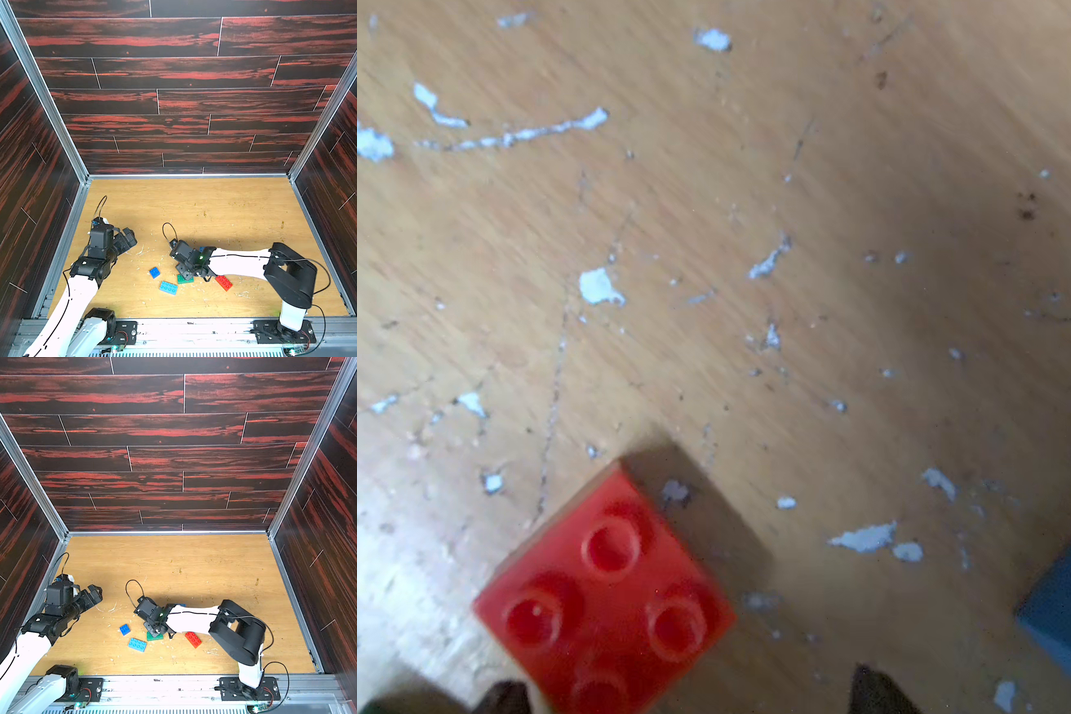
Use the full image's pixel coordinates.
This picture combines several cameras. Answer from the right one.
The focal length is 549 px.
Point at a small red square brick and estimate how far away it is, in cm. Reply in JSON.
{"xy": [603, 604], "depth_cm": 9.1}
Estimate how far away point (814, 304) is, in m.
0.11
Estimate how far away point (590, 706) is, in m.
0.09
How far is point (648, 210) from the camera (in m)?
0.11
